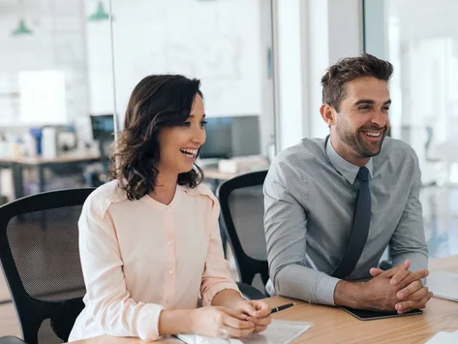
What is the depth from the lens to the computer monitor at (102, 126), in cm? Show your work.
Edge pixels: (102, 114), (102, 138)
Physical size across the line of sight ≈ 13.4 cm
Apparent size = 138 − 114 = 24 px
Focal length ≈ 760 px
Depth = focal length × physical size / apparent size = 760 × 13.4 / 24 = 424.3 cm
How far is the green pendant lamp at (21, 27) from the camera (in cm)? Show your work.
Edge pixels: (11, 32), (32, 32)
Physical size across the line of sight ≈ 11.0 cm
Apparent size = 32 − 11 = 21 px
Depth = focal length × physical size / apparent size = 760 × 11.0 / 21 = 398.1 cm
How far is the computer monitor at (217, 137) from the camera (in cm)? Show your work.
Edge pixels: (216, 117), (216, 158)
Physical size across the line of sight ≈ 24.6 cm
Apparent size = 158 − 117 = 41 px
Depth = focal length × physical size / apparent size = 760 × 24.6 / 41 = 456.0 cm
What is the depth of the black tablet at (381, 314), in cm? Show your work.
Edge pixels: (342, 309), (422, 312)
Physical size across the line of sight ≈ 20.3 cm
Apparent size = √((422 − 342)² + (312 − 309)²) = 80 px
Depth = focal length × physical size / apparent size = 760 × 20.3 / 80 = 192.8 cm
